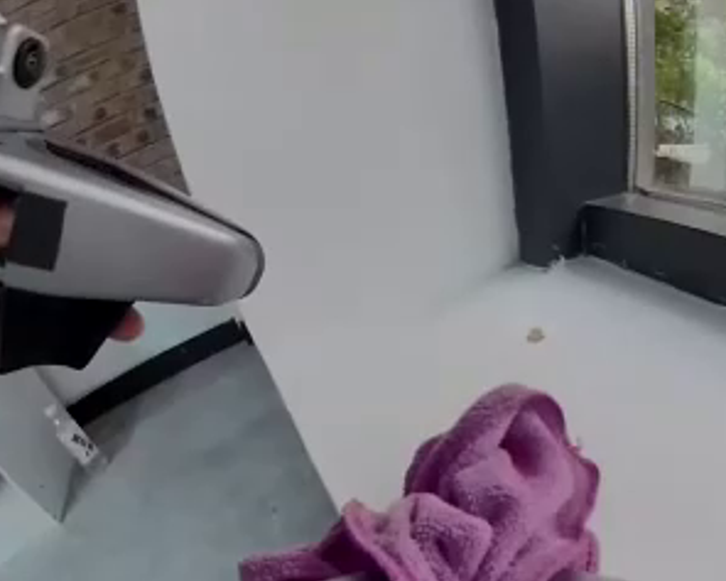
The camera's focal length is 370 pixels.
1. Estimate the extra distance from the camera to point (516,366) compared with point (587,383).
1.3 in.
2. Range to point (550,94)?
10.3 in.
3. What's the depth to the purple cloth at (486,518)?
3.2 in.
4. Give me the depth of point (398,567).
2.8 in.
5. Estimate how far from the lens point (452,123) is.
11.5 in.
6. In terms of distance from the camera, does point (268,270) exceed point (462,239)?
No.
